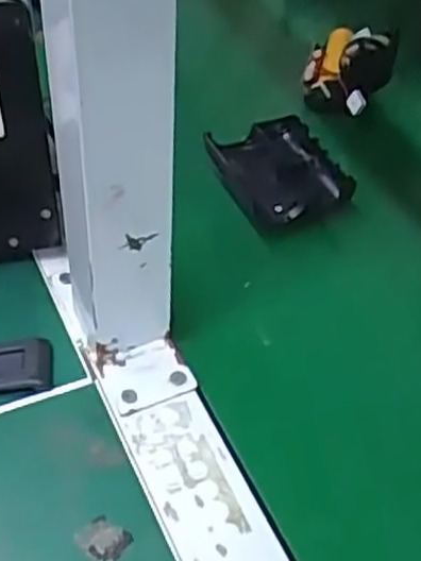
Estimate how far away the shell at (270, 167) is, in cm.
49.1
